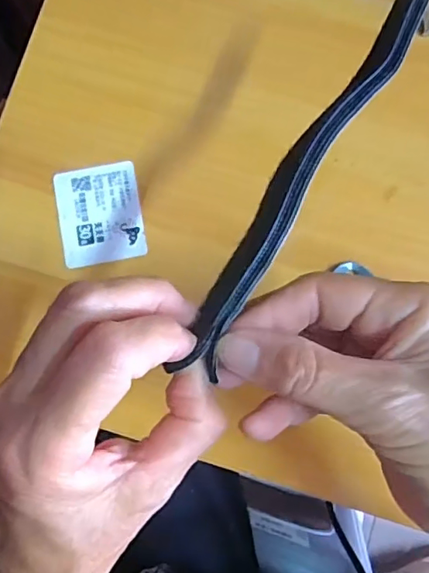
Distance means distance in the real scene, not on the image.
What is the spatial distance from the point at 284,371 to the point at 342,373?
1.9 cm

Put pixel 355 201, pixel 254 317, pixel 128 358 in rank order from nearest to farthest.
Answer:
pixel 128 358, pixel 254 317, pixel 355 201

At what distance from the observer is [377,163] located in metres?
0.329

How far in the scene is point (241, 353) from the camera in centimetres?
18.8

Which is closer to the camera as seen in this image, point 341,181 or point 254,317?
point 254,317

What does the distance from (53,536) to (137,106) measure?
0.251m

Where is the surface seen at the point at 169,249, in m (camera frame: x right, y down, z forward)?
(-0.027, -0.022, 0.323)

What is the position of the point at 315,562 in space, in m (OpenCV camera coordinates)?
(0.094, 0.257, 0.498)

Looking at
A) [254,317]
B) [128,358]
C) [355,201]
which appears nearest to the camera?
[128,358]

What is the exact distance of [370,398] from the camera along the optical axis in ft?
0.564

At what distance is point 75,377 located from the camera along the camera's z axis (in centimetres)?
15.9

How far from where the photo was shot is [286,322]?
0.652 feet

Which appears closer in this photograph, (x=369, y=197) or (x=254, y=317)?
(x=254, y=317)

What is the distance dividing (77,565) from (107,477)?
33 mm

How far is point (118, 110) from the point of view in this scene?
0.334m

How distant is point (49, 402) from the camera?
0.159 m

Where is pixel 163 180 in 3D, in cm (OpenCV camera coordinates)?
(-3.1, -6.5, 32.9)

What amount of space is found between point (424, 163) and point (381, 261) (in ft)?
0.228

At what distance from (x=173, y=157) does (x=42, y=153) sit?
3.25 inches

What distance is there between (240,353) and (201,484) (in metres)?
0.279

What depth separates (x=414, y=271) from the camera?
1.033 ft

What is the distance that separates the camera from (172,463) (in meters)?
0.186

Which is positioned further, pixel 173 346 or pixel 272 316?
pixel 272 316
